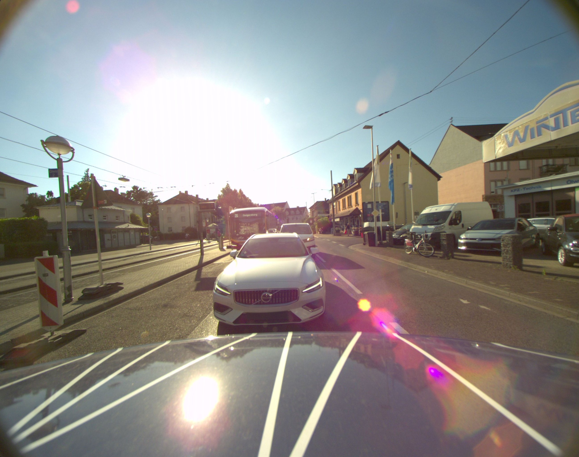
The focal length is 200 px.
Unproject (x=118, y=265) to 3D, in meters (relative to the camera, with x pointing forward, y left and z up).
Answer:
(11.23, 9.51, -1.92)

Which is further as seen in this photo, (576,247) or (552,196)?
(552,196)

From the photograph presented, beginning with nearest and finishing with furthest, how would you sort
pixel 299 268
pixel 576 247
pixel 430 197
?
pixel 299 268 < pixel 576 247 < pixel 430 197

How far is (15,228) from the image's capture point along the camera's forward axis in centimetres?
1853

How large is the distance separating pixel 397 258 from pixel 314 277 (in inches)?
295

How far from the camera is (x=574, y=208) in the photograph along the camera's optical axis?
12.9 metres

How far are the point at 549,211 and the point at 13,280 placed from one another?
31.4m

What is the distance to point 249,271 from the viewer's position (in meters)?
3.71

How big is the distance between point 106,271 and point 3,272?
7773 millimetres

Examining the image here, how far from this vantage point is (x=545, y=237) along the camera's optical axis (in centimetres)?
735

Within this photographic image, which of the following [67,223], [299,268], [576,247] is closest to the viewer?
[299,268]

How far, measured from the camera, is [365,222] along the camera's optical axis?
2879 centimetres

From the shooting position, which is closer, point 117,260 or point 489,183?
point 117,260

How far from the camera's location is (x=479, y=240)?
845cm

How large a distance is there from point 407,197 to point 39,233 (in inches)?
1659

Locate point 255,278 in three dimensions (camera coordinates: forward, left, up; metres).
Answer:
(3.29, 0.56, -0.78)

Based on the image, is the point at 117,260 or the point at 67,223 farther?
the point at 67,223

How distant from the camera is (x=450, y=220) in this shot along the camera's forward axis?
10.4 metres

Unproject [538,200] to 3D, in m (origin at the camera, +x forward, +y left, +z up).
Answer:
(14.83, -18.10, 2.17)

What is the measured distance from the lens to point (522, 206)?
54.9 feet

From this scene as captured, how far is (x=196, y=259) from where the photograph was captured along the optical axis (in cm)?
1175

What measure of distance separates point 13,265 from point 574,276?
29823 millimetres

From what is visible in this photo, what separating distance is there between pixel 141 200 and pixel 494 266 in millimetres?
98490
